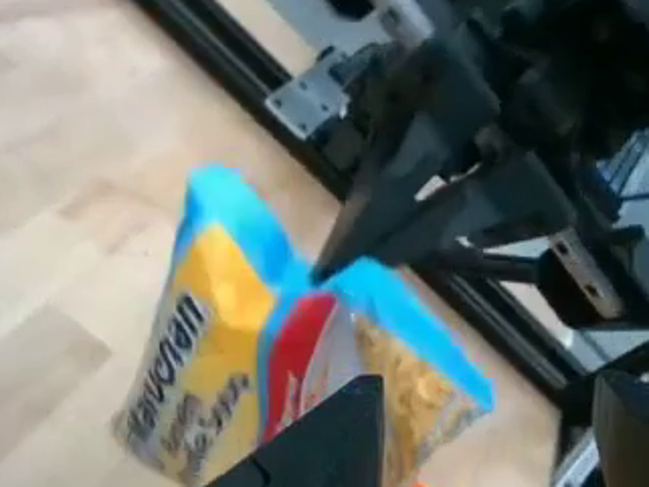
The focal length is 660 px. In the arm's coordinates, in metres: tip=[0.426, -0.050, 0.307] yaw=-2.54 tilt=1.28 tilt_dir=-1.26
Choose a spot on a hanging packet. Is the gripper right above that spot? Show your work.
Hanging packet: at (277, 362)
Going straight down, the gripper lands: below the picture
Offset right in the picture ≈ 0.002 m
Offset up in the picture ≈ 0.057 m
Picture right, in the arm's axes = (cos(yaw), sin(yaw)) = (cos(-2.54), sin(-2.54)) = (-0.824, -0.566)
Picture up, in the arm's axes = (-sin(yaw), cos(yaw)) = (0.566, -0.824)
Move = offset right × picture right + offset up × picture up = 0.002 × (-0.824, -0.566) + 0.057 × (0.566, -0.824) = (0.031, -0.048) m
New position = tip + move = (0.426, -0.050) + (0.031, -0.048) = (0.457, -0.098) m
Length of the move = √(0.031² + (-0.048)²) = 0.057 m
Lined up (within 0.02 m)? 0.057 ≥ 0.02, so no
